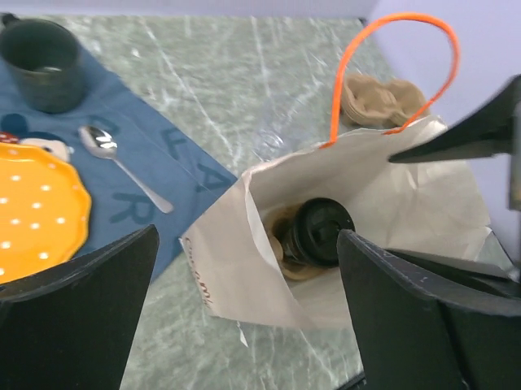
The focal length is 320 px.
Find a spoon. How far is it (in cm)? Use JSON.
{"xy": [114, 158], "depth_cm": 45.7}
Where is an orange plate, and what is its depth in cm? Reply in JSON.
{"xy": [37, 207], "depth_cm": 39.2}
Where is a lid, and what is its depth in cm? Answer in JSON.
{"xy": [318, 231], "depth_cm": 38.7}
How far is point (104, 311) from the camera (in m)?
0.10
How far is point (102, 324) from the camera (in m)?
0.10
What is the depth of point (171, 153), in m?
0.49
